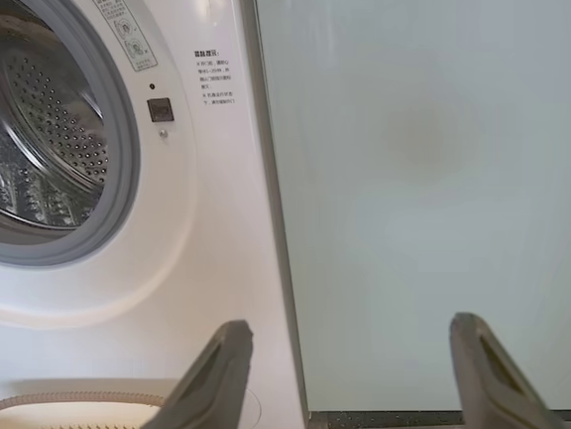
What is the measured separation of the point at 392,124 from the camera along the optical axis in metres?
0.47

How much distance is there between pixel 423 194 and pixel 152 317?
0.35 meters

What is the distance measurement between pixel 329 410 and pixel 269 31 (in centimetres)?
46.7

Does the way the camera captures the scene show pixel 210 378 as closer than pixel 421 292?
Yes

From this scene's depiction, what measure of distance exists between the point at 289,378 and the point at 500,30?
0.46m

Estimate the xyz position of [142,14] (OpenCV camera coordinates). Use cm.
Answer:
(-12.5, -17.7, 47.8)

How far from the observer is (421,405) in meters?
0.61

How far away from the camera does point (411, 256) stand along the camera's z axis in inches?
20.43

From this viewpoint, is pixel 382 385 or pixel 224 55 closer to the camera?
pixel 224 55

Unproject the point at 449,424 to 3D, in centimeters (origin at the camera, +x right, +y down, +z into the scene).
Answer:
(24.5, 31.4, 68.4)

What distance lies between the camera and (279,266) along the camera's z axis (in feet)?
1.81

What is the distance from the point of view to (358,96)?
0.46m

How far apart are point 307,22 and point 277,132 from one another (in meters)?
0.10

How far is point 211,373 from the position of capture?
9.6 centimetres

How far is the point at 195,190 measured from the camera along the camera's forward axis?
0.54m

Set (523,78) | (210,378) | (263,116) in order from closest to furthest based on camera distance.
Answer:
1. (210,378)
2. (523,78)
3. (263,116)

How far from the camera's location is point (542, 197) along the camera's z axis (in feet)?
1.53
